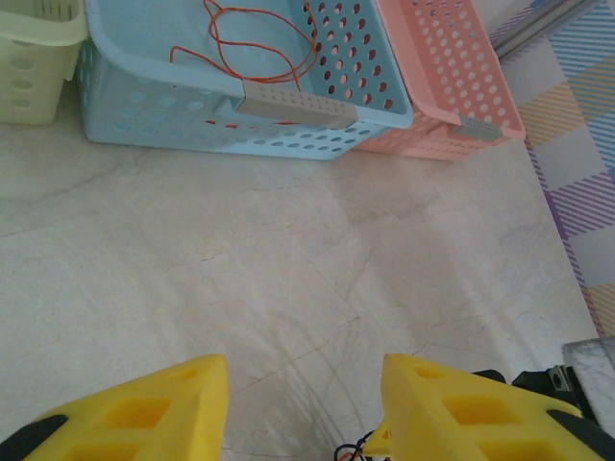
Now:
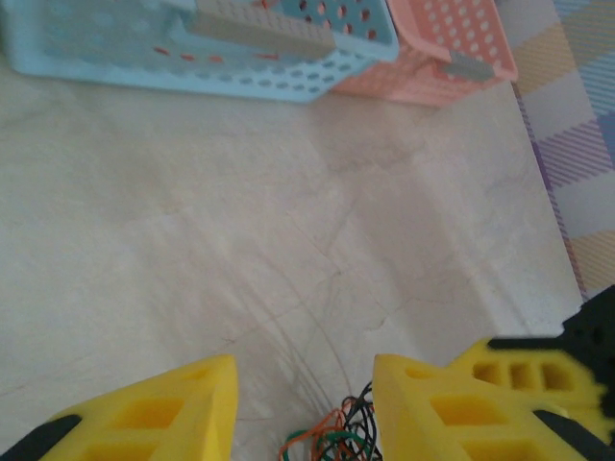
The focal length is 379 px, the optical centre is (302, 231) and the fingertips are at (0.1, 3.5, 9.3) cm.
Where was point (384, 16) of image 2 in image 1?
[400, 90]
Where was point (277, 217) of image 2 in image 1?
[301, 264]
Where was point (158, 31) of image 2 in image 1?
[209, 109]
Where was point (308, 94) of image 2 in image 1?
[332, 153]
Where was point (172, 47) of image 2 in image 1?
[219, 120]
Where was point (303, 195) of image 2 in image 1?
[325, 244]
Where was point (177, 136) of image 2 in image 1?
[216, 192]
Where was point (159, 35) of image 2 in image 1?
[209, 112]
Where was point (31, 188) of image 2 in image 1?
[95, 237]
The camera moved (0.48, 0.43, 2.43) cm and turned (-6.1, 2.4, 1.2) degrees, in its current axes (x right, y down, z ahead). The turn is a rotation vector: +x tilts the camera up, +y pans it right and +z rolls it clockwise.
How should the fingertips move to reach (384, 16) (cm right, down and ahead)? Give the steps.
In image 1: (400, 90)
Lens distortion: small
With the camera's turn undone = (400, 90) rotated by (6.1, -2.4, -1.2) degrees = (384, 42)
Shift in y = 42 - 16 = 26 px
Pixels from centre = 42 - 231 = -189 px
Depth = (focal length · move down - pixels from centre · move ahead) / shift = (379 · 0.43 - (-189) · 2.43) / 26 = (162.97 - (-459.27)) / 26 = 622.24 / 26 = 23.9 cm
Right of the camera ≈ 5.3 cm
Down from the camera ≈ -13.7 cm
From the fingertips = (right, down, depth) - fingertips = (5.3, -13.7, 23.9) - (0.1, 3.5, 9.3) = (5.2, -17.2, 14.6) cm
Between the fingers? no
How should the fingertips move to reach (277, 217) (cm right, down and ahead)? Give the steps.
In image 1: (301, 264)
Lens distortion: small
With the camera's turn undone = (301, 264) rotated by (6.1, -2.4, -1.2) degrees = (285, 224)
Shift in x = 285 - 277 = 8 px, too small to triangulate
Estimated depth ≈ 25.3 cm
Right of the camera = (x - centre x) · depth / focal length = (277 - 302) · 25.3 / 379 = -1.7 cm
Down from the camera = (y - centre y) · depth / focal length = (217 - 231) · 25.3 / 379 = -0.9 cm
From the fingertips = (right, down, depth) - fingertips = (-1.7, -0.9, 25.3) - (0.1, 3.5, 9.3) = (-1.8, -4.4, 16.0) cm
Between the fingers? no
